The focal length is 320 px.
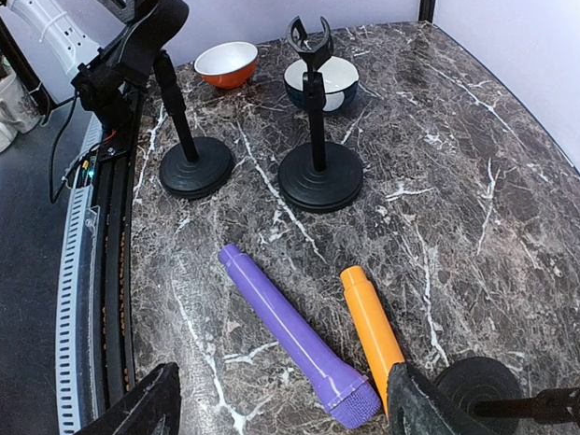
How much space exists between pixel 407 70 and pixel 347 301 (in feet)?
1.518

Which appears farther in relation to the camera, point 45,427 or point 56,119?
point 56,119

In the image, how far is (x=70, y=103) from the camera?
62.7 cm

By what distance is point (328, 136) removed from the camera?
462 mm

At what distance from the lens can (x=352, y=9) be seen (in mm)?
672

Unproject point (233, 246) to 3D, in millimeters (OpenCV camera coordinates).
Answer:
(-62, 33, 351)

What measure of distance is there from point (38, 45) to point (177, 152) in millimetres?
516

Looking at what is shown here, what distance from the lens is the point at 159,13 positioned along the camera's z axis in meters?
0.246

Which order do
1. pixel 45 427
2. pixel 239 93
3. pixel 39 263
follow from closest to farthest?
pixel 45 427 → pixel 39 263 → pixel 239 93

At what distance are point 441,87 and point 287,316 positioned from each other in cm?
48.3

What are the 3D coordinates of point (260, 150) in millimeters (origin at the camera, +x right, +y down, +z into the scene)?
(-43, -97, 459)

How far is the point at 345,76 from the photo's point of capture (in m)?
0.453

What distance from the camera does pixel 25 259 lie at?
396 millimetres

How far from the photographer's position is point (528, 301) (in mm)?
300

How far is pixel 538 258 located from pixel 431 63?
430 mm

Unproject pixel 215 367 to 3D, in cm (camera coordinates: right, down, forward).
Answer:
(-7.8, 15.8, 30.6)

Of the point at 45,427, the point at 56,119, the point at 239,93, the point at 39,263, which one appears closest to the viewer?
the point at 45,427

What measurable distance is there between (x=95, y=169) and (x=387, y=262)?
485 mm

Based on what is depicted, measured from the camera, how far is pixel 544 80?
16.70 inches

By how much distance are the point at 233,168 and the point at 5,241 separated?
45.5cm

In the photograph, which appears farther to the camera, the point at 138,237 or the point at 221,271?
the point at 138,237

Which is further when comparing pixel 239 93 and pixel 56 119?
pixel 56 119

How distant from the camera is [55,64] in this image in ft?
1.844
